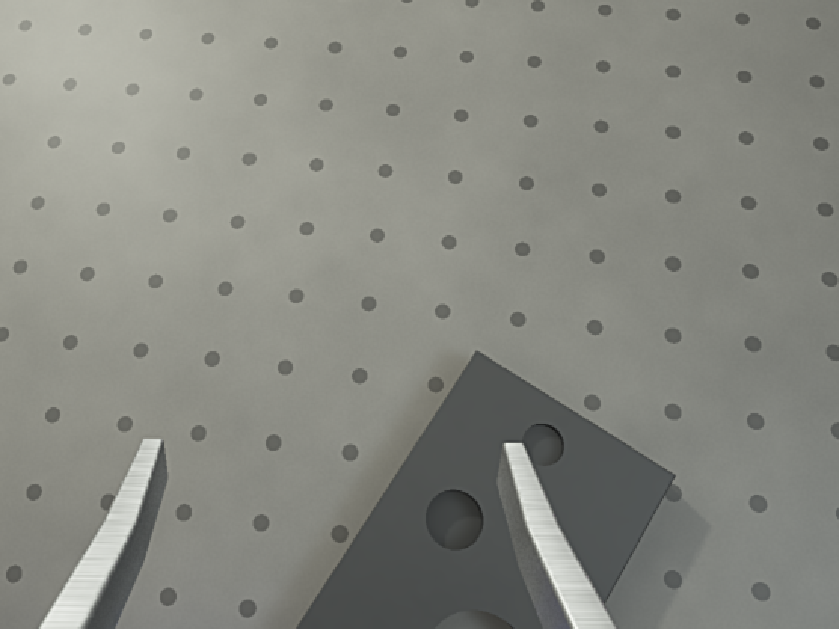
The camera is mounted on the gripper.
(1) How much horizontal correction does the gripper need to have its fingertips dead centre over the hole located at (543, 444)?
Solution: 6 cm
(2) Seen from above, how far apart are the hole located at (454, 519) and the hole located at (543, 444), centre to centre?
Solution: 4 cm
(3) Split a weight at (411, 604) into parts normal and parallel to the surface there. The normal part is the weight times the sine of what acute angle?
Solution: 90°
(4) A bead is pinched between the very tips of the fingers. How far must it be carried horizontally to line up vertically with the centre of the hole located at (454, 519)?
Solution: 3 cm
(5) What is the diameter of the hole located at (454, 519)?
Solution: 2 cm
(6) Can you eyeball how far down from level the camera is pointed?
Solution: 74°
